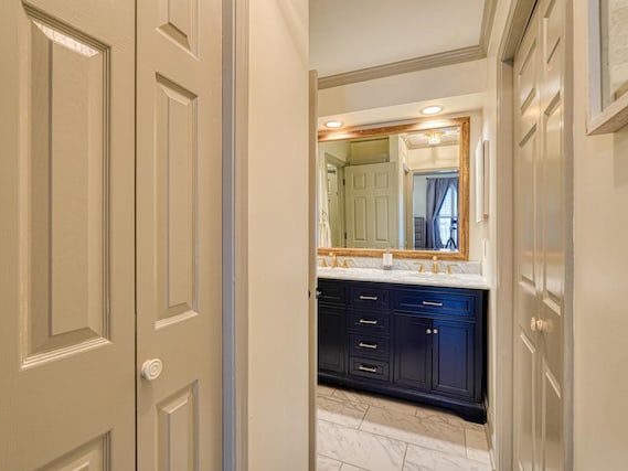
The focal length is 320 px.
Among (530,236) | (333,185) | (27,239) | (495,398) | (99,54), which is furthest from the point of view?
(333,185)

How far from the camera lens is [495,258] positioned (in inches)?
71.2

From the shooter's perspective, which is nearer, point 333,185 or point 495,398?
point 495,398

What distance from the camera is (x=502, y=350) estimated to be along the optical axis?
1.67m

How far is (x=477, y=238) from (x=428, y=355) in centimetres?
105

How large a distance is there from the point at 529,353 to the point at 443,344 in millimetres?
991

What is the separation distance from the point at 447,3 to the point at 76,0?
2.04 meters

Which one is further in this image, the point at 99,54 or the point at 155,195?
the point at 155,195

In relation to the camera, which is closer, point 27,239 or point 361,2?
point 27,239

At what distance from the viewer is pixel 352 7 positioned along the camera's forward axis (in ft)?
6.31

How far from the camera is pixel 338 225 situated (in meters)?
3.25

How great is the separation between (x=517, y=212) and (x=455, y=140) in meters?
1.44

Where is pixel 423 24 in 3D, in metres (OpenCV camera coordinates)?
(0.71, -1.38, 2.11)

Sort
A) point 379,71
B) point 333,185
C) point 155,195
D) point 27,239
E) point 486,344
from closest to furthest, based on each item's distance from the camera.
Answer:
point 27,239, point 155,195, point 486,344, point 379,71, point 333,185

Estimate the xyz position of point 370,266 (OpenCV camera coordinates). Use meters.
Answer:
(0.54, 0.30, 3.10)

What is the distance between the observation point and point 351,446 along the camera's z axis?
2.01 m

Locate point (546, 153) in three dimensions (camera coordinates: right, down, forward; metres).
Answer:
(0.81, -0.28, 1.13)

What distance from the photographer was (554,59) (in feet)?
3.44

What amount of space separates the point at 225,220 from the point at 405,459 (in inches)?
72.4

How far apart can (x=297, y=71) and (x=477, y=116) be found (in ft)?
6.51

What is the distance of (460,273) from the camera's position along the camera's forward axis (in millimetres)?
2737

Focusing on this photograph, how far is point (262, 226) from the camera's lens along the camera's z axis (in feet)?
3.69

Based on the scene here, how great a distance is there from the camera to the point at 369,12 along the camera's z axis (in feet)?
6.49
